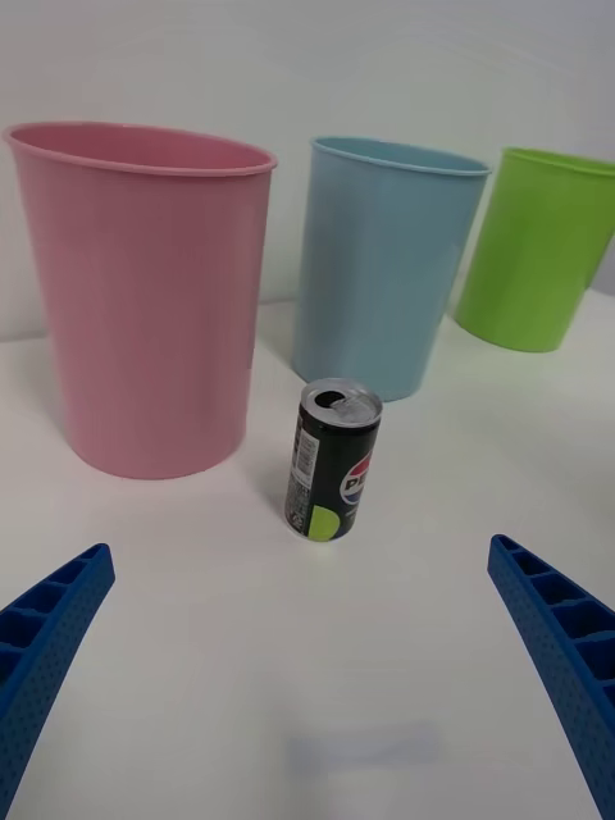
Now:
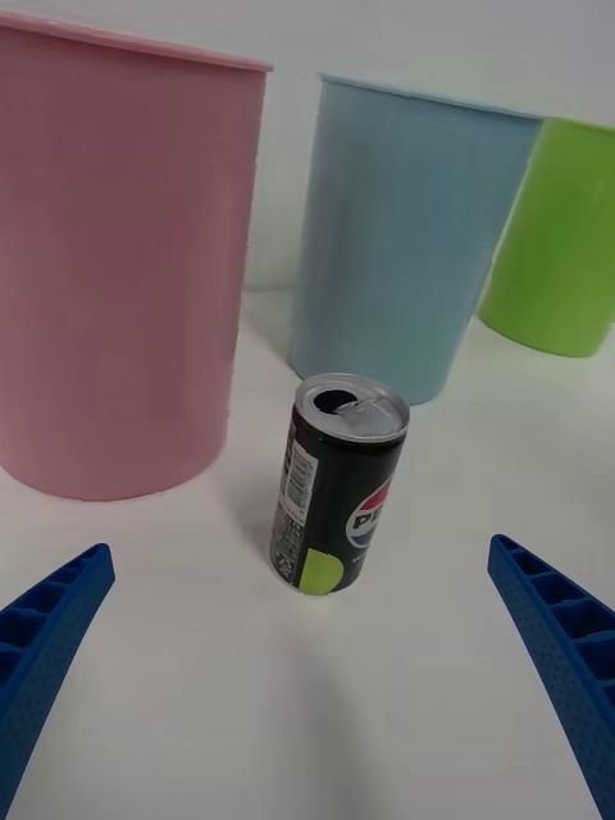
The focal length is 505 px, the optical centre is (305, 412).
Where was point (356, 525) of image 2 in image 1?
[347, 487]
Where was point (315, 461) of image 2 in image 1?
[317, 442]
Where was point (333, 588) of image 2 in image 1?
[333, 536]
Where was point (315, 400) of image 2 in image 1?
[316, 399]
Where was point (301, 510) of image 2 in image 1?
[308, 477]
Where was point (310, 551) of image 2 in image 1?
[315, 508]
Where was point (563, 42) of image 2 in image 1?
[522, 79]
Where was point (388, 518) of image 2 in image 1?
[374, 487]
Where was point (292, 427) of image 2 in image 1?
[300, 418]
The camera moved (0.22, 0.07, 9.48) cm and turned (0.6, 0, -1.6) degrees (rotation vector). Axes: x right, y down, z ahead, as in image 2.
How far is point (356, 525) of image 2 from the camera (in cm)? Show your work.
Same point in image 1: (347, 487)
Lens distortion: small
With the camera's turn undone = (347, 487) rotated by (-0.6, 0, 1.6) degrees = (345, 494)
Shift in y = 494 - 525 = -31 px
Pixels from centre = 494 - 412 = 82 px
Depth = (focal length × move down - pixels from centre × move ahead) / shift = (505 × 0.07 - 82 × 9.48) / (-31) = (35.35 - 777.36) / (-31) = -742.01 / (-31) = 23.9 cm
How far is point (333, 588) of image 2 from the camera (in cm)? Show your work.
Same point in image 1: (333, 536)
Lens distortion: small
With the camera's turn undone = (333, 536) rotated by (-0.6, 0, 1.6) degrees = (330, 542)
Shift in y = 542 - 588 = -46 px
Pixels from centre = 542 - 412 = 130 px
Depth = (focal length × move down - pixels from centre × move ahead) / shift = (505 × 0.07 - 130 × 9.48) / (-46) = (35.35 - 1232.4) / (-46) = -1197.05 / (-46) = 26.0 cm
